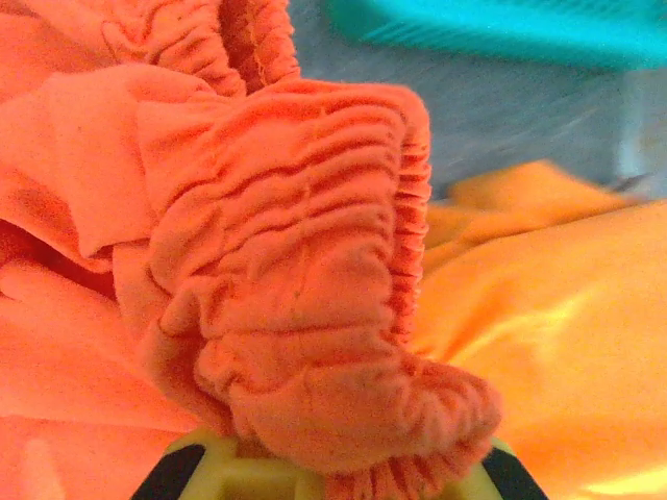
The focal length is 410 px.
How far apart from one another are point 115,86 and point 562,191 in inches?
9.82

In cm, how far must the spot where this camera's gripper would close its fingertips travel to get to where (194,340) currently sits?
3.6

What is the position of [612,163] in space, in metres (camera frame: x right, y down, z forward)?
(0.238, -0.072, 0.349)

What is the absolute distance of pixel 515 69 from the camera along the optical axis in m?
0.308

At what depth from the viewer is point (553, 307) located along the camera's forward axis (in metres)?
0.209

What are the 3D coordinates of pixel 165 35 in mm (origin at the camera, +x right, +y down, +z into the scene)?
(-44, -54, 104)

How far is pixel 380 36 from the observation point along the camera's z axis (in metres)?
0.239

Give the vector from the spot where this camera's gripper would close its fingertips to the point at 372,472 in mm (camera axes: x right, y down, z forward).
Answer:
(5, -3, -36)

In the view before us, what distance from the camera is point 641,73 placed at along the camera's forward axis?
0.356 meters

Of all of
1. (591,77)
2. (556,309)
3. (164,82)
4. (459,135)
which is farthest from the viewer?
(591,77)

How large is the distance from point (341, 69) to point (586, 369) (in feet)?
0.756

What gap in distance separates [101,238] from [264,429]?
0.053 m

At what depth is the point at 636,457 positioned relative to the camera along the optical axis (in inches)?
9.08

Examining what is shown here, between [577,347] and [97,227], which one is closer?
[97,227]

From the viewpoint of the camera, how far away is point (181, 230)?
0.247 ft

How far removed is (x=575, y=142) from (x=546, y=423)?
0.229m

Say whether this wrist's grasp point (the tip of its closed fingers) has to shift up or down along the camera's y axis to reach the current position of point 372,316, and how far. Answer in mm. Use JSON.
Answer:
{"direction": "up", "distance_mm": 25}

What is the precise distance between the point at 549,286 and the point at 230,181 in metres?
0.192

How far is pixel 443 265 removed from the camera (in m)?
0.219

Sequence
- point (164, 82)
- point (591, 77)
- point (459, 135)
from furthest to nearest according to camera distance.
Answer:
1. point (591, 77)
2. point (459, 135)
3. point (164, 82)

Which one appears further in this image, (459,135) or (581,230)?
(459,135)

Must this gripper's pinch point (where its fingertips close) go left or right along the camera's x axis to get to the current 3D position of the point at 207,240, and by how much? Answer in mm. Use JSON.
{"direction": "left", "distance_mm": 24}

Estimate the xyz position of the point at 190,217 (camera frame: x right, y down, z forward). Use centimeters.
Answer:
(-2.8, -0.5, 7.6)

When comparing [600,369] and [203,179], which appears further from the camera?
[600,369]

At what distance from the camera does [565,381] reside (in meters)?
0.221

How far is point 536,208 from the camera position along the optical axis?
24.1cm

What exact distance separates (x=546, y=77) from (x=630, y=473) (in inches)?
10.91
